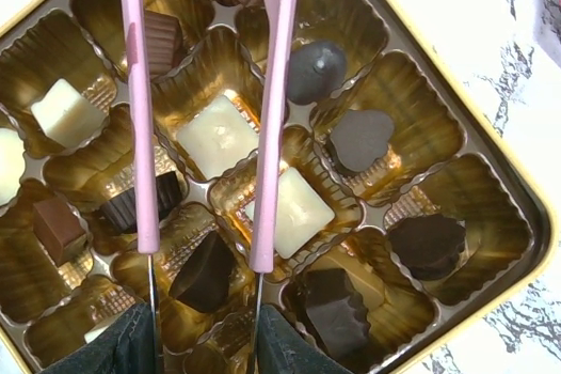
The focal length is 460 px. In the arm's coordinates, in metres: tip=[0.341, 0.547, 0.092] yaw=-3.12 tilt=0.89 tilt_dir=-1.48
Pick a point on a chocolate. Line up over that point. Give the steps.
Chocolate: pixel (198, 289)
Spot straight below the gripper: (217, 303)
Offset right in the image ≈ -0.007 m
Offset up in the image ≈ 0.006 m
Image right, in the arm's axes = (cos(yaw), sin(yaw)) = (cos(-3.12), sin(-3.12)) = (-1.000, -0.022)
Image up, in the arm's axes = (-sin(yaw), cos(yaw)) = (0.022, -1.000)
Move = offset right × image right + offset up × image up = -0.007 × (-1.000, -0.022) + 0.006 × (0.022, -1.000) = (0.007, -0.006) m
Target = tip + move = (0.341, 0.547) + (0.007, -0.006) = (0.348, 0.541) m
Distance to move = √(0.007² + (-0.006)²) = 0.009 m
Already lined up (within 0.02 m)? 0.009 < 0.02, so yes
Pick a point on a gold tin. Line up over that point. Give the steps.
Gold tin: pixel (450, 172)
Spot straight below the gripper: (217, 303)
Offset right in the image ≈ 0.088 m
Offset up in the image ≈ 0.049 m
Image right, in the arm's axes = (cos(yaw), sin(yaw)) = (cos(-3.12), sin(-3.12)) = (-1.000, -0.022)
Image up, in the arm's axes = (-sin(yaw), cos(yaw)) = (0.022, -1.000)
Move = offset right × image right + offset up × image up = 0.088 × (-1.000, -0.022) + 0.049 × (0.022, -1.000) = (-0.087, -0.051) m
Target = tip + move = (0.341, 0.547) + (-0.087, -0.051) = (0.254, 0.496) m
Distance to move = √((-0.087)² + (-0.051)²) = 0.101 m
Already lined up (within 0.02 m)? 0.101 ≥ 0.02, so no
